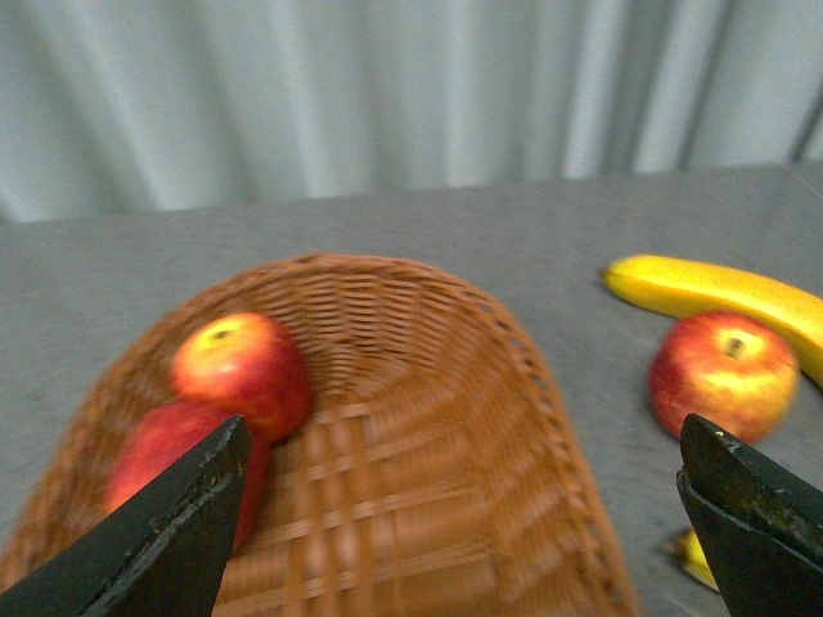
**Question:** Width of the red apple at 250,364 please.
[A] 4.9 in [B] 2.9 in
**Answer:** [B] 2.9 in

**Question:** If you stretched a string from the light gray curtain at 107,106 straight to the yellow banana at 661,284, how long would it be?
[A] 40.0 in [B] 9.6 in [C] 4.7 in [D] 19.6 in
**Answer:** [D] 19.6 in

